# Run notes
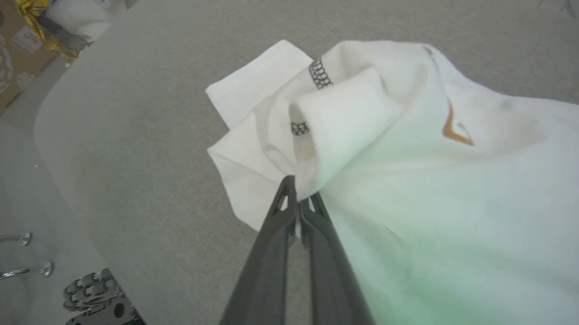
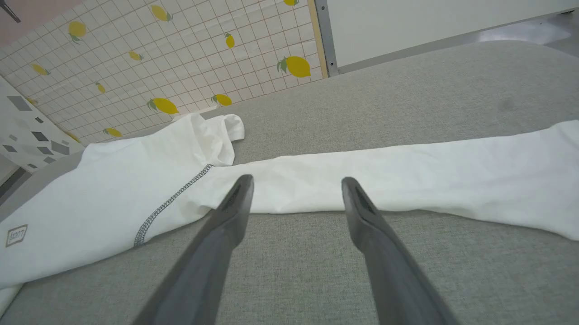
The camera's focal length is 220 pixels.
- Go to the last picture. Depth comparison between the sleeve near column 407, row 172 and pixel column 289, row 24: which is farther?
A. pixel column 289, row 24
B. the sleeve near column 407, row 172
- A
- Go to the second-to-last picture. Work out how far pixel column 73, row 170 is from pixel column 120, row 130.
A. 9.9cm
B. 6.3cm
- B
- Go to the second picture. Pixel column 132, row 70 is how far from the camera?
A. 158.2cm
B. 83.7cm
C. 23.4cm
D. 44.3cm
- B
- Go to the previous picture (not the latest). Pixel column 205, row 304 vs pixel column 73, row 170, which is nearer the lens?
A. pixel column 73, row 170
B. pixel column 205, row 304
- B
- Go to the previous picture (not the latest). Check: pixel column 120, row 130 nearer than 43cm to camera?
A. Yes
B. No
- A
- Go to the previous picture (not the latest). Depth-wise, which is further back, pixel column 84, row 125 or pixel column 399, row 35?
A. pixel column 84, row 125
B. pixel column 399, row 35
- A
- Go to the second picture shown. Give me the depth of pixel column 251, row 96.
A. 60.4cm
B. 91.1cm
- B
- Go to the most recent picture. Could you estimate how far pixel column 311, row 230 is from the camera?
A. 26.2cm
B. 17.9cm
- B
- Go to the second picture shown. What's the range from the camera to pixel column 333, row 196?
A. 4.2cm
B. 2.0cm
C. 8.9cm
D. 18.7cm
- D
